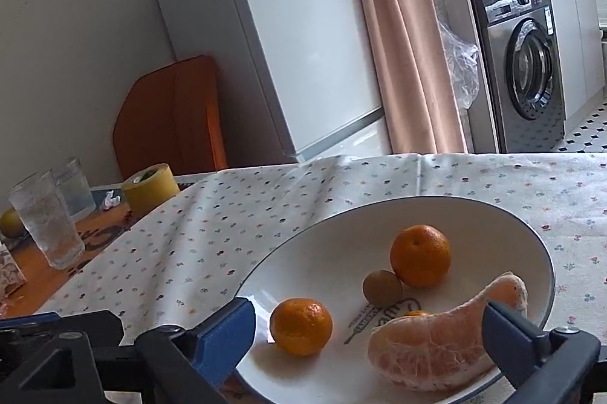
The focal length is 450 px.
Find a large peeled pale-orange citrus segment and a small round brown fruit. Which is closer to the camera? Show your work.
Large peeled pale-orange citrus segment: at (438, 352), depth ≈ 22.2 cm
Small round brown fruit: at (382, 286), depth ≈ 29.6 cm
Compare the depths: 22.2 < 29.6
Closer: large peeled pale-orange citrus segment
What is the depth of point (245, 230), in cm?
46.7
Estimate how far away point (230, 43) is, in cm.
107.2
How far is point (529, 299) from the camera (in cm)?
23.8
